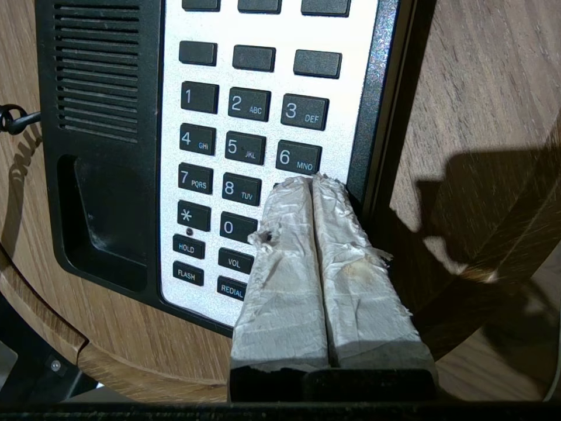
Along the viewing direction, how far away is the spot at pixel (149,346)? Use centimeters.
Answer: approx. 22.0 centimeters
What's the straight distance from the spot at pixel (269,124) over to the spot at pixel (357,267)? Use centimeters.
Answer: approx. 6.3 centimeters
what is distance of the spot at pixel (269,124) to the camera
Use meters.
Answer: approx. 0.130 meters
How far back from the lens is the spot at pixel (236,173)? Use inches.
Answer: approx. 5.5 inches
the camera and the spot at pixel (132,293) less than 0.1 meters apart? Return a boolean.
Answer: false
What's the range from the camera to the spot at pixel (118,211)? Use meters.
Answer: approx. 0.178 meters
